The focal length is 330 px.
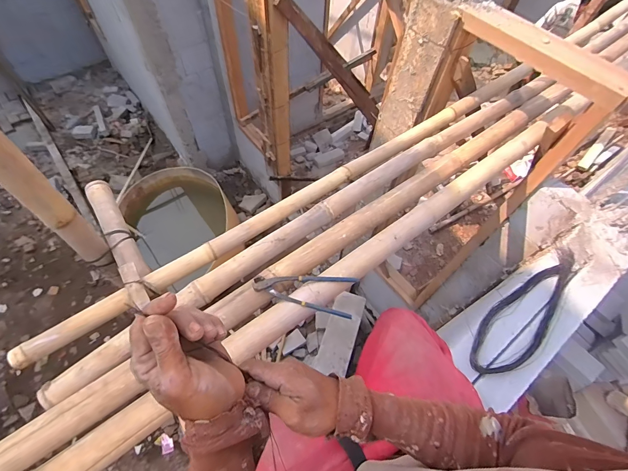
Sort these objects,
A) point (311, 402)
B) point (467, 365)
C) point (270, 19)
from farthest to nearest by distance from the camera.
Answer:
point (270, 19) → point (467, 365) → point (311, 402)

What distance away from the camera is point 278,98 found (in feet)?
7.146

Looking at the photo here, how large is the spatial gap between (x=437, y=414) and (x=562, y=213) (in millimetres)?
953

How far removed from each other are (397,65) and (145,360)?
4.112 ft

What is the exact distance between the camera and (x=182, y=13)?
7.586ft

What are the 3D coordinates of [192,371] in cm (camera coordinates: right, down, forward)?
(-9.7, 10.8, 26.3)

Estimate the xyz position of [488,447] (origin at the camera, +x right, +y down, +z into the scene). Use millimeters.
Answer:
(187, 227, 353)

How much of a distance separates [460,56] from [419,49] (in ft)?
0.442

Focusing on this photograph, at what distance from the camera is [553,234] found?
3.591 feet

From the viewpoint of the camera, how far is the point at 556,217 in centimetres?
105.0

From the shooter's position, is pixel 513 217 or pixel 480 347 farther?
pixel 513 217

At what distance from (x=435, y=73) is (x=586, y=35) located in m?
1.083

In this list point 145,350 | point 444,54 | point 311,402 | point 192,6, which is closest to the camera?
point 145,350

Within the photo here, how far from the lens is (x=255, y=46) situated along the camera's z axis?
1934 millimetres

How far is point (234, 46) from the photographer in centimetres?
243.7

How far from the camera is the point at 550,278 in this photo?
0.879 meters

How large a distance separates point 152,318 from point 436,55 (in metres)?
1.135

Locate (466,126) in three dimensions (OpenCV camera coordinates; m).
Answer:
(0.473, -0.338, 1.020)

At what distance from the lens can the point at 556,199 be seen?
1022 millimetres

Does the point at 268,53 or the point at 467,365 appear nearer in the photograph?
the point at 467,365

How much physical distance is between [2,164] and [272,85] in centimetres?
176.8

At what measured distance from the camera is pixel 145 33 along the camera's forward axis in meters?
2.235

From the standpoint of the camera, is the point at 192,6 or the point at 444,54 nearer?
the point at 444,54
